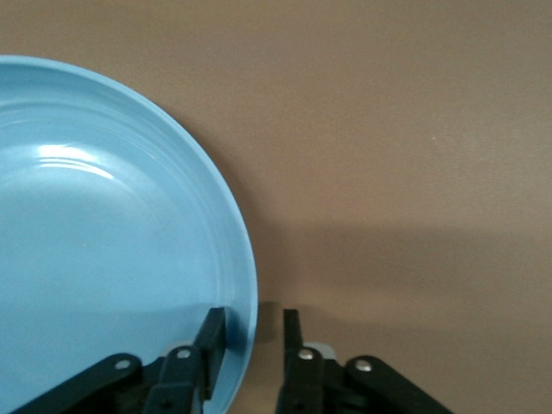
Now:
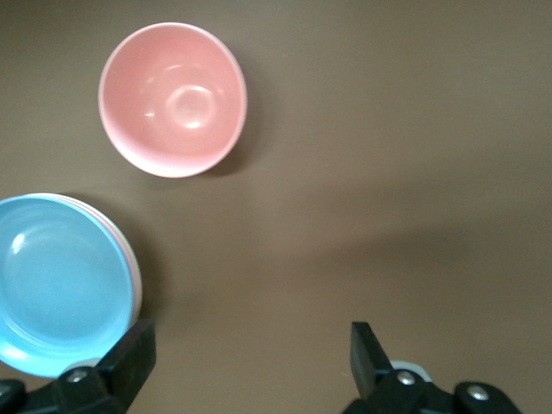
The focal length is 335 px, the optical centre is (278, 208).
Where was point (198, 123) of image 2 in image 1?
out of view
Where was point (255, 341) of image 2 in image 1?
out of view
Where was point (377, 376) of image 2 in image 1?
on the gripper
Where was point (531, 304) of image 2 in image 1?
out of view
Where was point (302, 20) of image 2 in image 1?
out of view
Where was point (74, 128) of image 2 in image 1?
out of view
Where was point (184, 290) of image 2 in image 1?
out of view
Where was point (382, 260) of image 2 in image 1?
out of view
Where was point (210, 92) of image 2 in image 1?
out of view
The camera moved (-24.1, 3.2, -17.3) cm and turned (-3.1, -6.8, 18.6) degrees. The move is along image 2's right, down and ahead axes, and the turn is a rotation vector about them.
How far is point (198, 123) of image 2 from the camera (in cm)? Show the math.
In image 1: out of view, so can't triangulate
Estimated depth ~ 34.2 cm
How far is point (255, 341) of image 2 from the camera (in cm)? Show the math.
In image 1: out of view, so can't triangulate
Estimated depth ~ 38.2 cm
